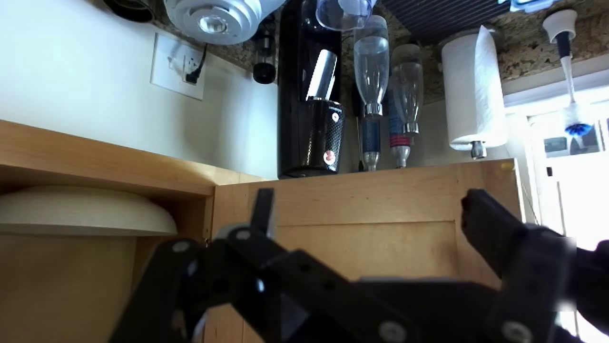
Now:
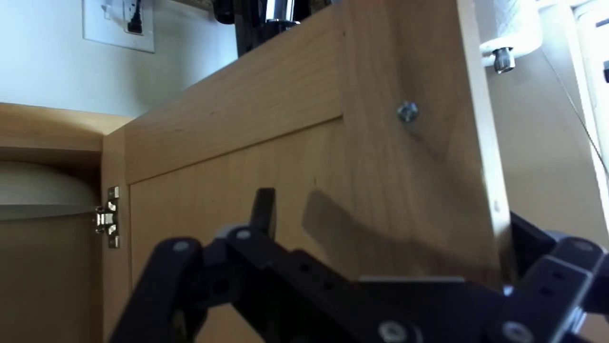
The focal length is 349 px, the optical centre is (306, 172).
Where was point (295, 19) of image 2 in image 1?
[332, 99]
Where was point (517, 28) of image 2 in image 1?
[491, 129]
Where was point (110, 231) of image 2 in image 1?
hidden
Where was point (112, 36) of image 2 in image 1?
[172, 83]
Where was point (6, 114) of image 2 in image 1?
[161, 163]
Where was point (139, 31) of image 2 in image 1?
[194, 82]
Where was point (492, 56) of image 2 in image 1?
[469, 145]
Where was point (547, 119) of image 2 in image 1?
hidden
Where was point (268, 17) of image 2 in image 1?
[311, 93]
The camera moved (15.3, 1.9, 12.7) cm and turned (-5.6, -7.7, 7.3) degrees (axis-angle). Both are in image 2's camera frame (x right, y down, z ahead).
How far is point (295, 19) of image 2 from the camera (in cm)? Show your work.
Same point in image 1: (332, 99)
Lens distortion: small
With the camera's turn undone = (332, 99) rotated by (5.6, 7.7, -7.3) degrees = (369, 55)
Disparity in x = 369 - 295 = 74 px
Pixels from centre = 369 - 306 = 63 px
Depth = (focal length × move right - pixels from centre × move ahead) / disparity = (349 × 15.3 - 63 × 12.7) / 74 = (5339.7 - 800.1) / 74 = 4539.6 / 74 = 61.3 cm
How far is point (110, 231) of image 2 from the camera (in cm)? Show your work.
Same point in image 1: hidden, so can't triangulate
Depth by eye ≈ 33.7 cm
